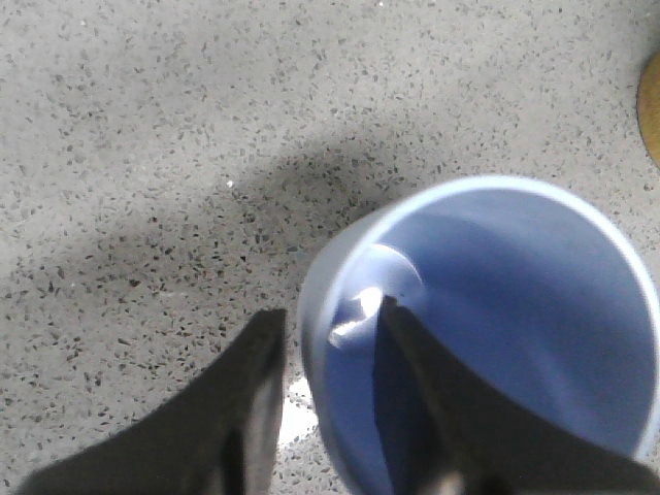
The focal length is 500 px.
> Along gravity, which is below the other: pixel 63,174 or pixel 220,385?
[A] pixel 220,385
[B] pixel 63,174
B
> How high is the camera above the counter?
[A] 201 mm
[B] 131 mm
A
